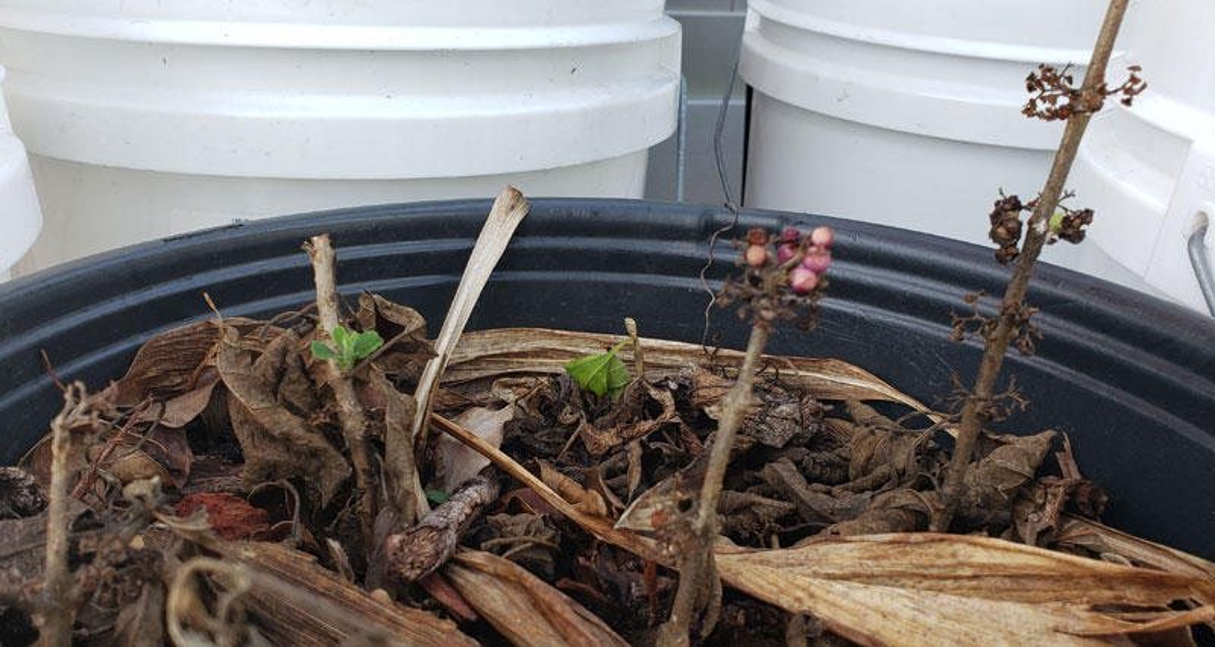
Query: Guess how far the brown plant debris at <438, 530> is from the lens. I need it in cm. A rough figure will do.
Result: 31 centimetres
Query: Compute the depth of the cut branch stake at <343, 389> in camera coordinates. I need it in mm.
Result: 312 millimetres
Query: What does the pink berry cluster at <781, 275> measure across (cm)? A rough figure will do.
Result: 2 centimetres
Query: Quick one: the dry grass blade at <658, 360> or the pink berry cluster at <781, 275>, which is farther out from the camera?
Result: the dry grass blade
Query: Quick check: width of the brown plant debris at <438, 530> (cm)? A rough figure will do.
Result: 1 centimetre
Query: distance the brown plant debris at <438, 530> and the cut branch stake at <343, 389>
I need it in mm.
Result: 39 millimetres
